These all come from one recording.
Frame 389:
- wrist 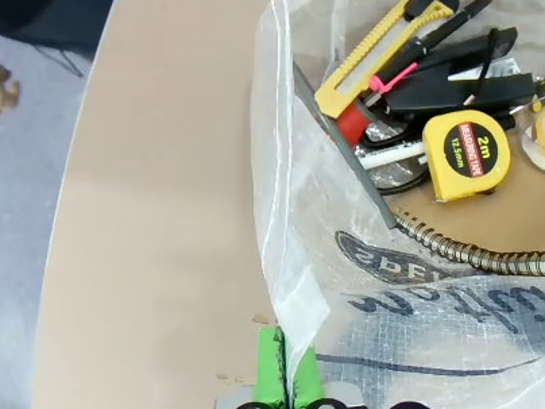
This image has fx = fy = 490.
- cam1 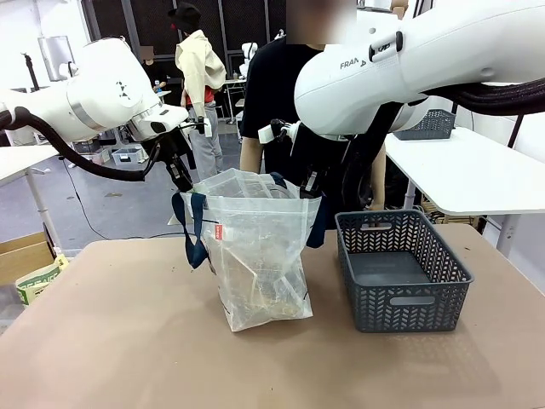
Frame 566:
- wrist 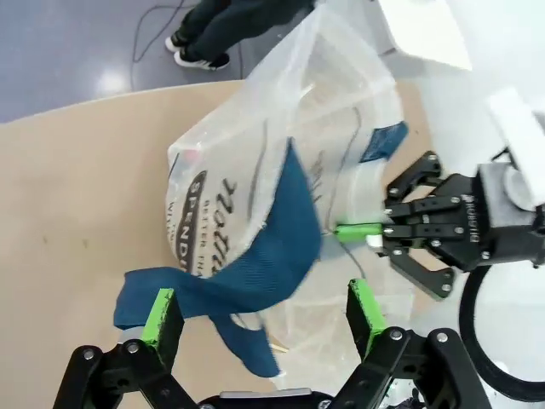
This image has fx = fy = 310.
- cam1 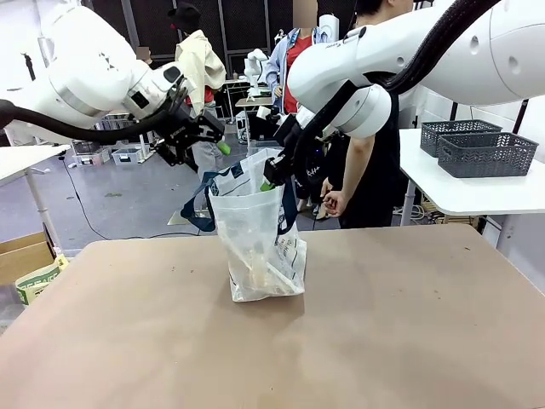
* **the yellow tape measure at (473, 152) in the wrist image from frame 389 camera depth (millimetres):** 311
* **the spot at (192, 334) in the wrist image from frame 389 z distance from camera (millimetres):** 387
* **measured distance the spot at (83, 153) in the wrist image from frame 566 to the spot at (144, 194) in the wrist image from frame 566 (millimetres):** 106
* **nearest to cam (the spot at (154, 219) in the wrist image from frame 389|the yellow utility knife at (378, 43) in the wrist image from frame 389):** yellow utility knife at (378, 43) in the wrist image from frame 389
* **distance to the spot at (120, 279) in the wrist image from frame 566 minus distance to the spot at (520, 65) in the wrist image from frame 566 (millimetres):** -400
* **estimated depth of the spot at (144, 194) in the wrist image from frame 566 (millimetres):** 403
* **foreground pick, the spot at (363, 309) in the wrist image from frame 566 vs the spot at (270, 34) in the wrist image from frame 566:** spot at (363, 309) in the wrist image from frame 566
